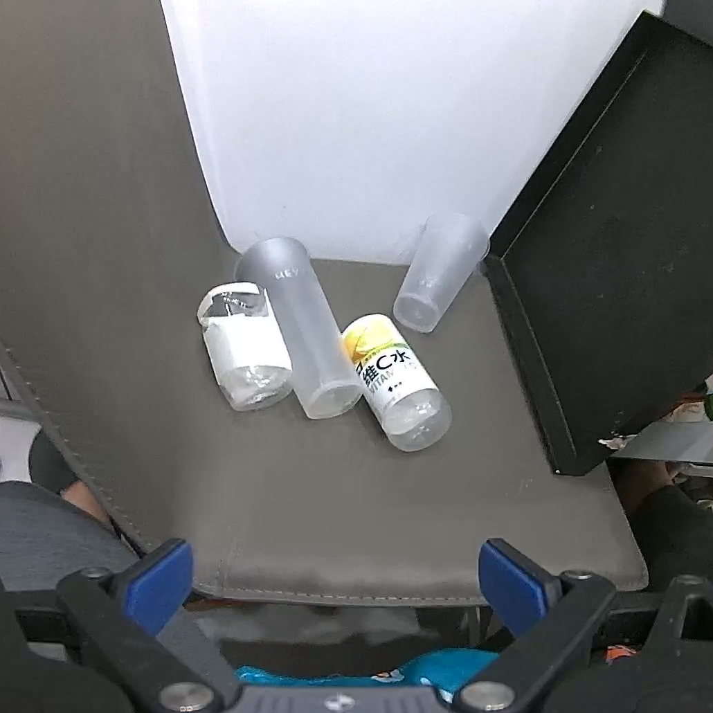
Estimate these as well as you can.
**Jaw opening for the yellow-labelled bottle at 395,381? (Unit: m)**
0.059

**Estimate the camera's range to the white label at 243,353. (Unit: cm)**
42.5

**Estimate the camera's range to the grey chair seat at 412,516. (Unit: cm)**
42.0

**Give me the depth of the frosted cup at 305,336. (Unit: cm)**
46.3

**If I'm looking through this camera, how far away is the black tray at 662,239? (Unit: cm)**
39.0

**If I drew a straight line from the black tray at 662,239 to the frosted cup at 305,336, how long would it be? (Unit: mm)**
353

